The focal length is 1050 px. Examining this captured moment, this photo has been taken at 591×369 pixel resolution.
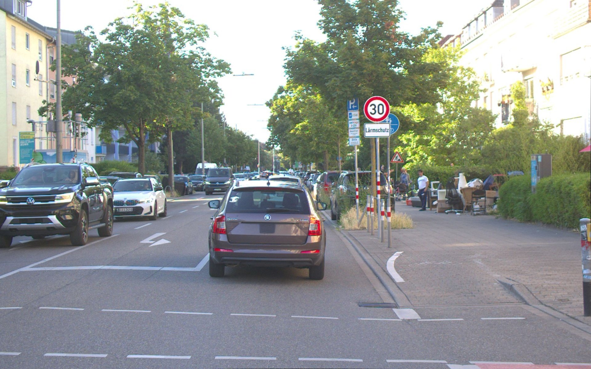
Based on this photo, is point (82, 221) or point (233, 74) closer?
point (82, 221)

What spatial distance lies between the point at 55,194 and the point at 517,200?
1418 centimetres

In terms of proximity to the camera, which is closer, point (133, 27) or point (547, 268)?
point (547, 268)

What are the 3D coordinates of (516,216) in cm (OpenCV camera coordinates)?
(657, 106, 3107)

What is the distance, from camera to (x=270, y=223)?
1449cm

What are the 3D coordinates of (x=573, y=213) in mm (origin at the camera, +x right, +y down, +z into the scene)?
(6460, 749, 24299)

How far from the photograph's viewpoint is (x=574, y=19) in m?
47.0

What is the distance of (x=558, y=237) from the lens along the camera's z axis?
23.0 m

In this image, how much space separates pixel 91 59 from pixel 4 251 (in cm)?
3557

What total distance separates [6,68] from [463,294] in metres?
63.4

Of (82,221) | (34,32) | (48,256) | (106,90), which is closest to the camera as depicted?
(48,256)

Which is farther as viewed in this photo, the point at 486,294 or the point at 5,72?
the point at 5,72

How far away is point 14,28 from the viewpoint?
72730 mm

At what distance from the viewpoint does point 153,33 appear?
53607 millimetres

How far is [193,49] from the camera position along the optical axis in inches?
2190

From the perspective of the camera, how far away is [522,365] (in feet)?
28.8

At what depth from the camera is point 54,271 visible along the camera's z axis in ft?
54.1

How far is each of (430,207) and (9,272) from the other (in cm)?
2507

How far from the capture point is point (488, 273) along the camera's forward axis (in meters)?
16.0

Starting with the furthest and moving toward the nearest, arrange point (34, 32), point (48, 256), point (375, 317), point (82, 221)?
point (34, 32), point (82, 221), point (48, 256), point (375, 317)

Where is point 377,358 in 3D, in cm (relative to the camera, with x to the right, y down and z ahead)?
(71, 150, 897)

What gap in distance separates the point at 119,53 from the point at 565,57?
2365 cm

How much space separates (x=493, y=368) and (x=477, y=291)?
580 cm
